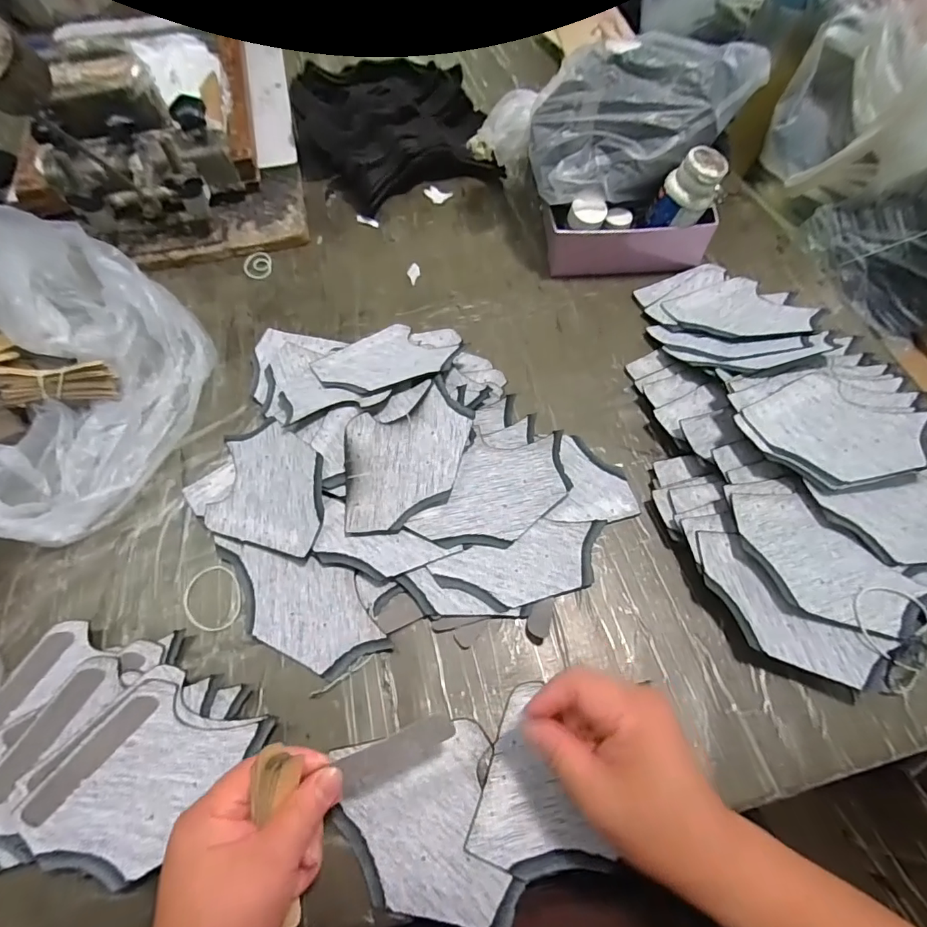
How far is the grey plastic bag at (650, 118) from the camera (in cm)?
47.8
